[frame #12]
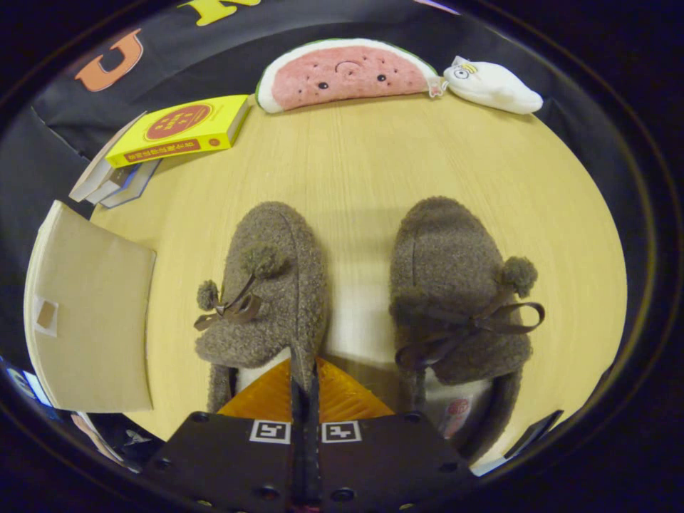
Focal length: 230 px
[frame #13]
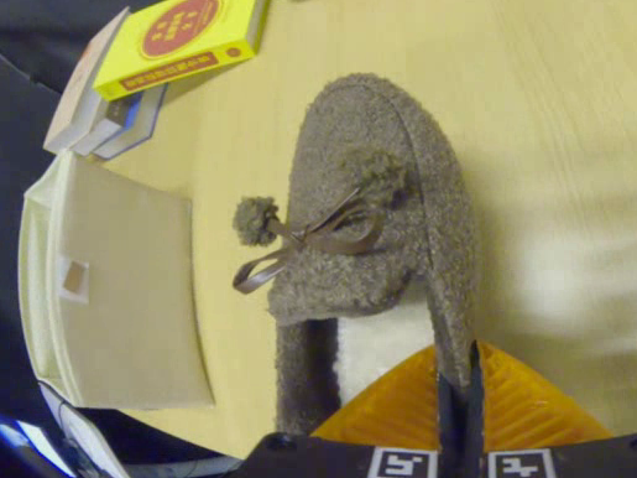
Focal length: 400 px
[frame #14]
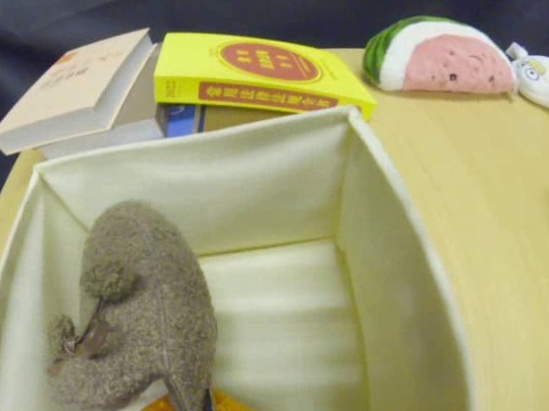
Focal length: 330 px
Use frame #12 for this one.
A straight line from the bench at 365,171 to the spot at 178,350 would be 30.3 cm long.
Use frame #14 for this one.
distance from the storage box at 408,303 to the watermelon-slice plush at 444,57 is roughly 46.4 cm
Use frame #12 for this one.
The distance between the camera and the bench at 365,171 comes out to 23.2 cm.
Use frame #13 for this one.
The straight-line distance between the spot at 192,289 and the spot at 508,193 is 35.3 cm.
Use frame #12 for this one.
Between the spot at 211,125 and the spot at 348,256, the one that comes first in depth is the spot at 348,256.
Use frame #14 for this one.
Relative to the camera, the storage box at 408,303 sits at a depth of 13.8 cm.
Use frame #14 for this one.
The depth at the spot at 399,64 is 42.2 cm.
